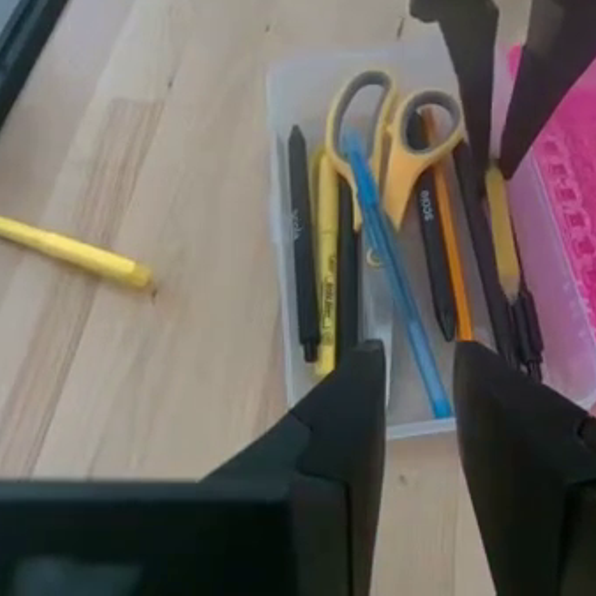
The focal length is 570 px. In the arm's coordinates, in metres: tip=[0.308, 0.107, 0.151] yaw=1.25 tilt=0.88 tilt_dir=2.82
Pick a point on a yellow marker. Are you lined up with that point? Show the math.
Yellow marker: pixel (120, 268)
Where the gripper would land if it went straight down: (390, 503)
Error right in the picture ≈ -0.131 m
Error up in the picture ≈ 0.104 m
Picture right, in the arm's axes = (cos(yaw), sin(yaw)) = (cos(1.25), sin(1.25)) = (0.315, 0.949)
Picture up, in the arm's axes = (-sin(yaw), cos(yaw)) = (-0.949, 0.315)
Move = error right · picture right + error up · picture up = -0.131 · (0.315, 0.949) + 0.104 · (-0.949, 0.315) = (-0.140, -0.092) m
Target = tip + move = (0.308, 0.107) + (-0.140, -0.092) = (0.168, 0.015) m
Length of the move = √((-0.140)² + (-0.092)²) = 0.168 m
Lined up (within 0.02 m)? 0.168 ≥ 0.02, so no
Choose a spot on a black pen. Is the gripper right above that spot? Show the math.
Black pen: pixel (297, 145)
Where the gripper would land if it went straight down: (390, 503)
Error right in the picture ≈ -0.049 m
Error up in the picture ≈ 0.186 m
Picture right, in the arm's axes = (cos(yaw), sin(yaw)) = (cos(1.25), sin(1.25)) = (0.315, 0.949)
Picture up, in the arm's axes = (-sin(yaw), cos(yaw)) = (-0.949, 0.315)
Move = error right · picture right + error up · picture up = -0.049 · (0.315, 0.949) + 0.186 · (-0.949, 0.315) = (-0.192, 0.012) m
Target = tip + move = (0.308, 0.107) + (-0.192, 0.012) = (0.116, 0.119) m
Length of the move = √((-0.192)² + 0.012²) = 0.192 m
Lined up (within 0.02 m)? 0.192 ≥ 0.02, so no
